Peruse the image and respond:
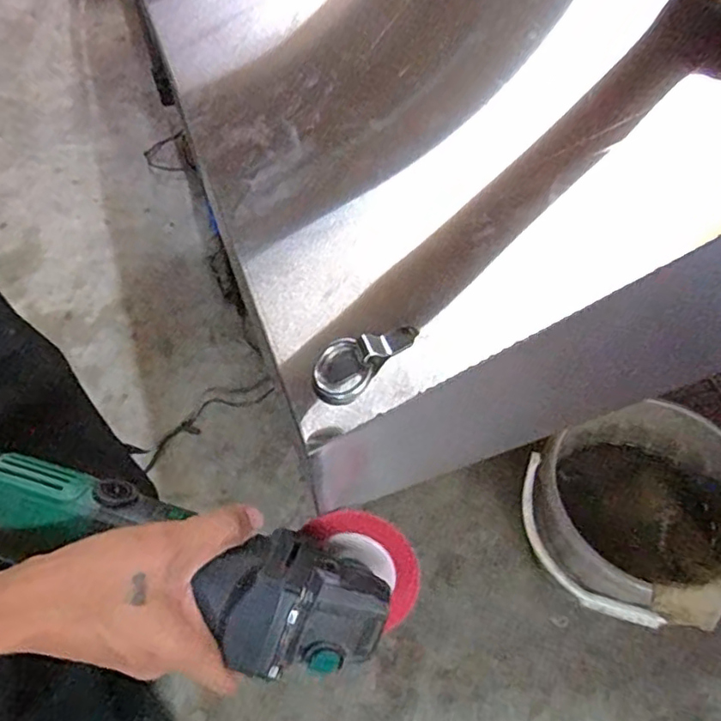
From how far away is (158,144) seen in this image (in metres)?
1.725

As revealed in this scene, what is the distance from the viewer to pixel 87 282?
4.982ft

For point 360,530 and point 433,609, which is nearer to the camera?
point 360,530

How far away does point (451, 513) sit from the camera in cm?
114.9

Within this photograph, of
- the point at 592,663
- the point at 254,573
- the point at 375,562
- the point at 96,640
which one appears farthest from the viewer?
the point at 592,663

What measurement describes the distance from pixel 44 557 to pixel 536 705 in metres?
0.938

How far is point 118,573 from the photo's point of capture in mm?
302

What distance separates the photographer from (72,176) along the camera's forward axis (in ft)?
5.606

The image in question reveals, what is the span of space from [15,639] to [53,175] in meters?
1.730

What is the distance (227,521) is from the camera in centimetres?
33.1

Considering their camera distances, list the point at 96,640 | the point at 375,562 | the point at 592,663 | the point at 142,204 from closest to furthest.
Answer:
the point at 96,640 < the point at 375,562 < the point at 592,663 < the point at 142,204

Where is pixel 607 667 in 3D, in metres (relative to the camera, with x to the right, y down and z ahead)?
(0.412, 0.513, 1.002)

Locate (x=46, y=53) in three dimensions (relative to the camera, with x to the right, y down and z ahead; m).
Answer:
(-1.059, -1.036, 2.025)

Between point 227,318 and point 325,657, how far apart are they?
1146 millimetres

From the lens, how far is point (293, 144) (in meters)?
0.438

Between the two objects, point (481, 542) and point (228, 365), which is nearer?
point (481, 542)

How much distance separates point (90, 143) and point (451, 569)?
5.093 feet

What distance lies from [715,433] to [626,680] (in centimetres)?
43.4

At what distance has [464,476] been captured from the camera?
1.211 m

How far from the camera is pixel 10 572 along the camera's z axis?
0.943 feet

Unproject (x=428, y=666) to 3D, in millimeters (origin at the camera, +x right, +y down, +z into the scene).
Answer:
(115, 515, 1010)

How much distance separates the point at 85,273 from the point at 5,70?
99.1 centimetres

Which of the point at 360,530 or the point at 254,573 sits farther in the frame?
the point at 360,530
